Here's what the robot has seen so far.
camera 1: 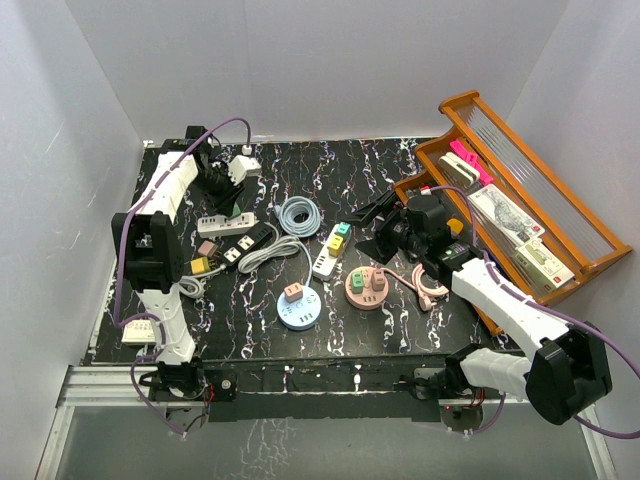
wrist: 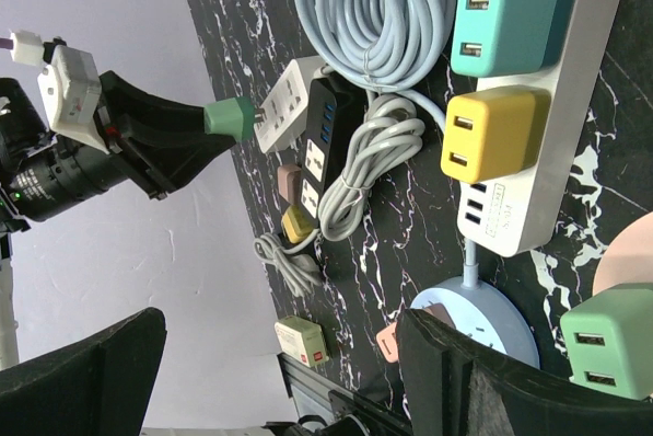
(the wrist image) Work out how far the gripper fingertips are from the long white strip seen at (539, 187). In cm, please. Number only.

17.3

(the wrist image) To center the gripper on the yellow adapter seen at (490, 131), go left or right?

right

